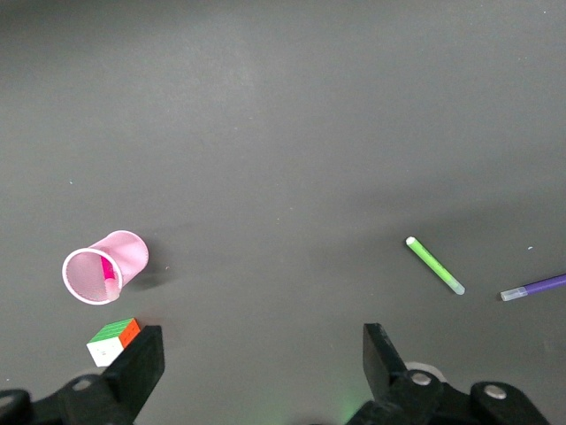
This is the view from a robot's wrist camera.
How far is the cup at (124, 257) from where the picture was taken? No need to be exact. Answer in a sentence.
It's roughly 525 mm from the lens.
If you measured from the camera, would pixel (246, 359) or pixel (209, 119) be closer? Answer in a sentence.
It's pixel (209, 119).
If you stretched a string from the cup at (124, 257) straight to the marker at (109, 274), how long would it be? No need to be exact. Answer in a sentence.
It's about 36 mm.
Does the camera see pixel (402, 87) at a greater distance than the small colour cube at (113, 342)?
no
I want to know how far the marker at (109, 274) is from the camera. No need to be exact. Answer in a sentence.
The depth is 525 mm.
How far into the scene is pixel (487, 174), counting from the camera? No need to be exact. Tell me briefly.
516 mm from the camera.
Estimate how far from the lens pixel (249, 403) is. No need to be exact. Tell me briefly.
Around 660 mm.
